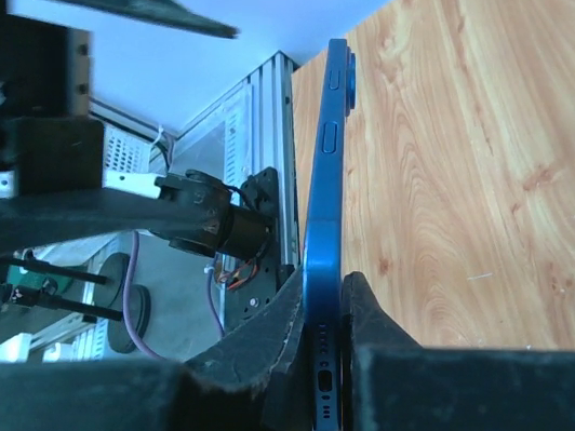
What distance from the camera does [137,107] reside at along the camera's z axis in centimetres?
85.1

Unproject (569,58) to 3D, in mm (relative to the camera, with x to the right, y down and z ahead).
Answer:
(247, -138, 378)

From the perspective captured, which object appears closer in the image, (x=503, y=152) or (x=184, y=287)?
(x=503, y=152)

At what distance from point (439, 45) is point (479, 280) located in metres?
0.27

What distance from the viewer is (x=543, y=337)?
0.33 meters

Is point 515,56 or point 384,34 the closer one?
point 515,56

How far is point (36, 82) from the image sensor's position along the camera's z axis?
238mm

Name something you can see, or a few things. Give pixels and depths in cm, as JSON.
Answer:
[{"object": "blue phone", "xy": [326, 180], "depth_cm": 11.0}]

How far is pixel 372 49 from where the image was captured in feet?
1.91

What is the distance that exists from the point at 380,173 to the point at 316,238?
0.42 m

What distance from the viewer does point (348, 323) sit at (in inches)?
3.73

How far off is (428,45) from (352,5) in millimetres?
192

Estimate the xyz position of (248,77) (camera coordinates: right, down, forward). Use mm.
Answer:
(-62, -229, 787)

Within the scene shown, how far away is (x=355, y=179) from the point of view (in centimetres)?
53.0

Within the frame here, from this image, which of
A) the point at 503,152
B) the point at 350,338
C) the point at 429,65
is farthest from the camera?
the point at 429,65

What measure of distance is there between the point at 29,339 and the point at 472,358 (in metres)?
1.20

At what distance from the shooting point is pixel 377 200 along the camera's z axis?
1.625 ft

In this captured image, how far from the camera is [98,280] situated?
0.88 metres
